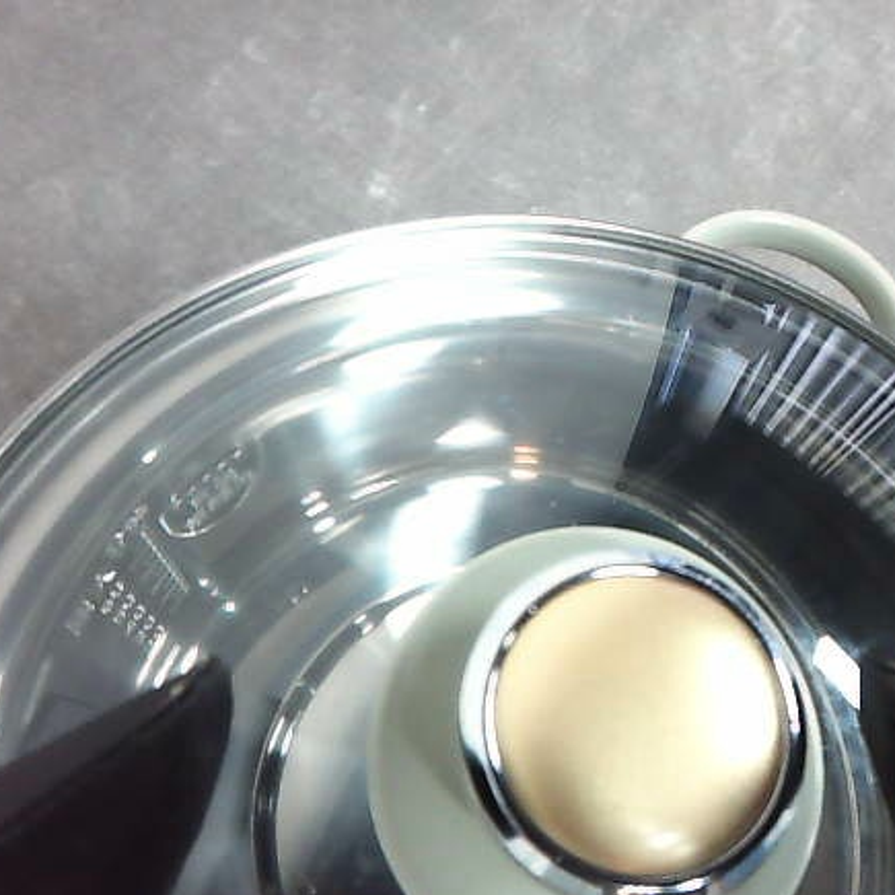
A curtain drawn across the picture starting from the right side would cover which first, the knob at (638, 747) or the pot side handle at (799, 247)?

the pot side handle

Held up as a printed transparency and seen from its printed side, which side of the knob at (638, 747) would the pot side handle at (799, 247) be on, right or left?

right

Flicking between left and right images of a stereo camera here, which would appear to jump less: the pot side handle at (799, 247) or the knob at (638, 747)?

the pot side handle

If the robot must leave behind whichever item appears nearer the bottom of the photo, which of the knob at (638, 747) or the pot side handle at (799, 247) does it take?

the pot side handle

